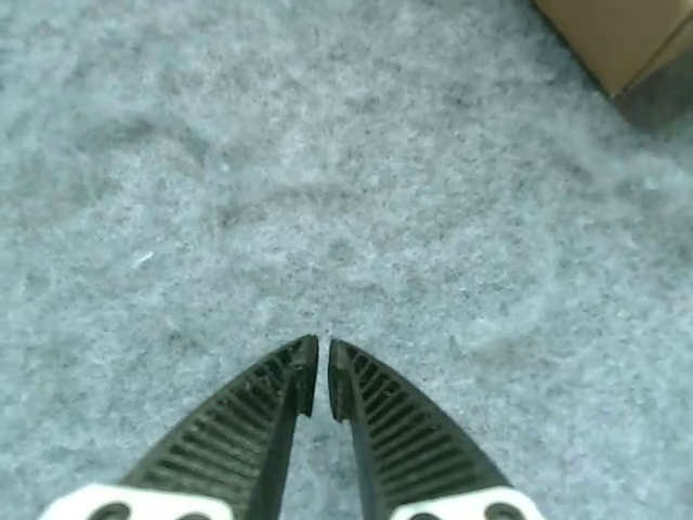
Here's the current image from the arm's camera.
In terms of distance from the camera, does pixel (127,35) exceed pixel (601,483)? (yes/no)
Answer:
Yes
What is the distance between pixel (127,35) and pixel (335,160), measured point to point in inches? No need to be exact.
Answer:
Roughly 3 in
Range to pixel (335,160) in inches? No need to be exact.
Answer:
Roughly 6 in
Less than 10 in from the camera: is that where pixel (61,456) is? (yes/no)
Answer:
Yes
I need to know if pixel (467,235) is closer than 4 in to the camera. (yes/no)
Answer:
No
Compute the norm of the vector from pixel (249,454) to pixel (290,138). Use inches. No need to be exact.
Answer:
Roughly 4 in
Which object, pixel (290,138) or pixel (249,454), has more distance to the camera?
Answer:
Pixel (290,138)
